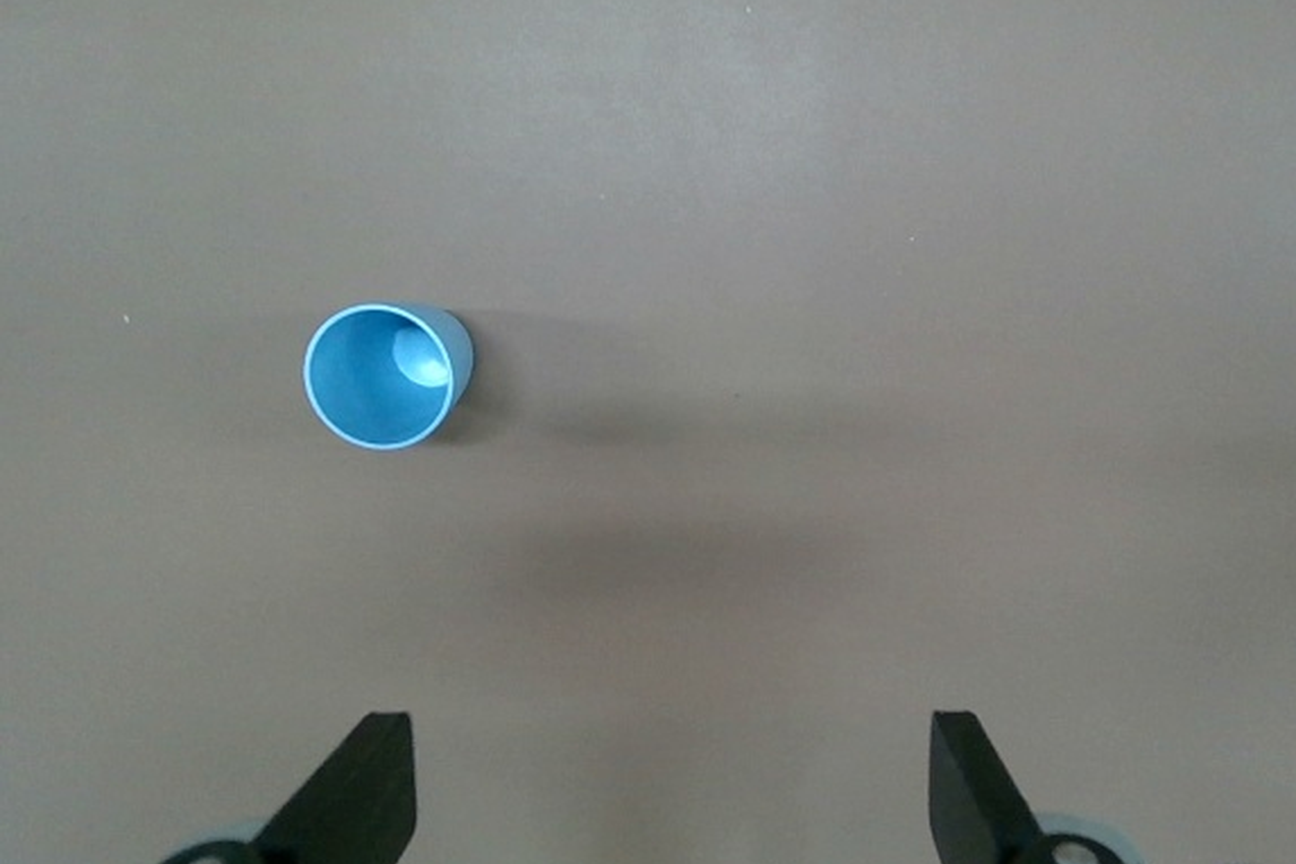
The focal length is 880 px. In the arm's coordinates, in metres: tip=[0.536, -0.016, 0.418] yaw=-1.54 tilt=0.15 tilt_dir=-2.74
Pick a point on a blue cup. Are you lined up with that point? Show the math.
Blue cup: pixel (381, 376)
Where the gripper would land: (679, 352)
Gap right in the picture ≈ -0.184 m
Gap up in the picture ≈ -0.004 m
Picture right, in the arm's axes = (cos(yaw), sin(yaw)) = (cos(-1.54), sin(-1.54)) = (0.031, -1.000)
Picture up, in the arm's axes = (-sin(yaw), cos(yaw)) = (1.000, 0.031)
Move = gap right × picture right + gap up × picture up = -0.184 × (0.031, -1.000) + (-0.004) × (1.000, 0.031) = (-0.010, 0.184) m
Target = tip + move = (0.536, -0.016) + (-0.010, 0.184) = (0.526, 0.168) m
Distance to move = √((-0.010)² + 0.184²) = 0.184 m
Lined up (within 0.02 m)? 0.184 ≥ 0.02, so no
